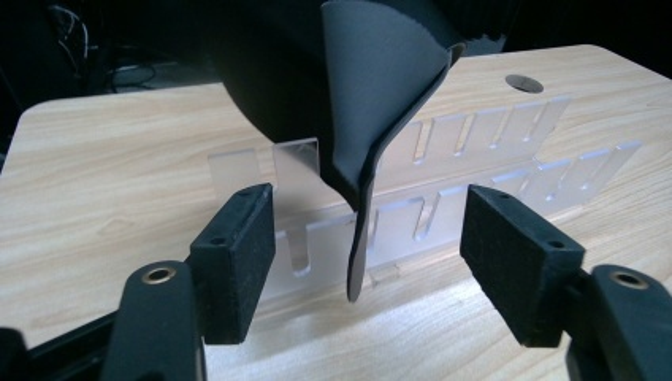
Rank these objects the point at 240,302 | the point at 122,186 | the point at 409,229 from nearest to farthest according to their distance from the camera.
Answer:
the point at 240,302
the point at 409,229
the point at 122,186

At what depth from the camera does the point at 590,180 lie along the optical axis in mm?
257

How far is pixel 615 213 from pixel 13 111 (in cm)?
151.0

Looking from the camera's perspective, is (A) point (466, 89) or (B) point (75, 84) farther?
(B) point (75, 84)

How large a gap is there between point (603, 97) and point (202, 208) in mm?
503

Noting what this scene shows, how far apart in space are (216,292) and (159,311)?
16 millimetres

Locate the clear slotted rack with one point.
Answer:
(476, 159)

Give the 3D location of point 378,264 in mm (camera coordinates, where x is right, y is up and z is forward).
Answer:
(26, -45, 211)

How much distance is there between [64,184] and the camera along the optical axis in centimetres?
25.4

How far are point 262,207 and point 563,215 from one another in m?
0.283

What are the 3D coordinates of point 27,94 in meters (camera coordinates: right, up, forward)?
(-0.979, 0.306, 1.084)

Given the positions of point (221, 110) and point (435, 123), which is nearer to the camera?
point (435, 123)

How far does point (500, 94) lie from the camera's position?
42.3cm

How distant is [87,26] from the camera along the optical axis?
4.499 feet

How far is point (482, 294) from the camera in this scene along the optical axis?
0.738 ft

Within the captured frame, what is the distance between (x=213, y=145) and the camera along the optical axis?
303 millimetres

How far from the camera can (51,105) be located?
319 mm

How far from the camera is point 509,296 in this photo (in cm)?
8.1
